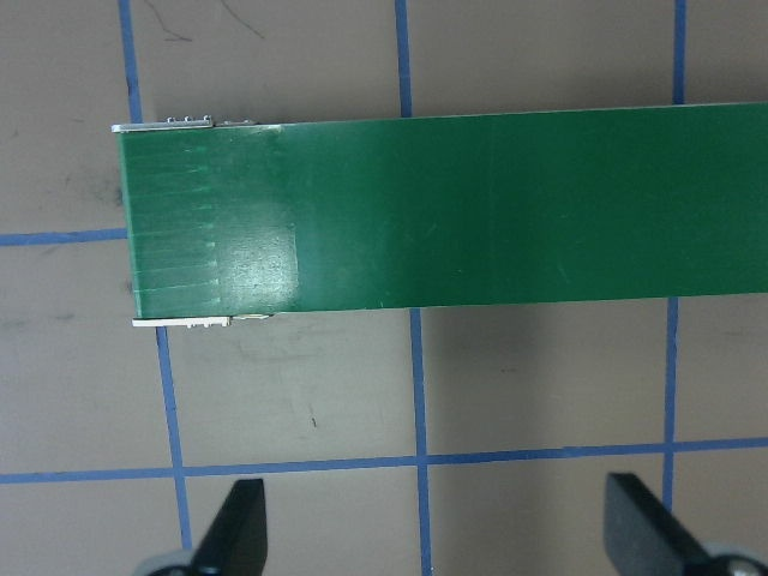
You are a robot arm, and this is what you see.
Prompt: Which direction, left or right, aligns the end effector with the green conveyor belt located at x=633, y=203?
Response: right

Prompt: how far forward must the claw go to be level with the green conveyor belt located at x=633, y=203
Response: 28.6 cm

